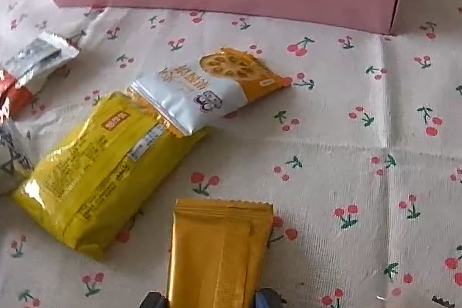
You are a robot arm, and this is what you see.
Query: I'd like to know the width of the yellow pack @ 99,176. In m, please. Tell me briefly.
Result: A grasp on the yellow pack @ 99,176 requires a jaw opening of about 0.074m.
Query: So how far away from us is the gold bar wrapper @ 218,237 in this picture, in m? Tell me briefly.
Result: The depth of the gold bar wrapper @ 218,237 is 0.139m.
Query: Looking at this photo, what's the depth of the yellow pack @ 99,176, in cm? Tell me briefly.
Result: In this image, the depth of the yellow pack @ 99,176 is roughly 19.1cm.
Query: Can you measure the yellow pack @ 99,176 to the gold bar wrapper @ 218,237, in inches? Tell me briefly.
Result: The estimated distance from the gold bar wrapper @ 218,237 to the yellow pack @ 99,176 is 3.0in.
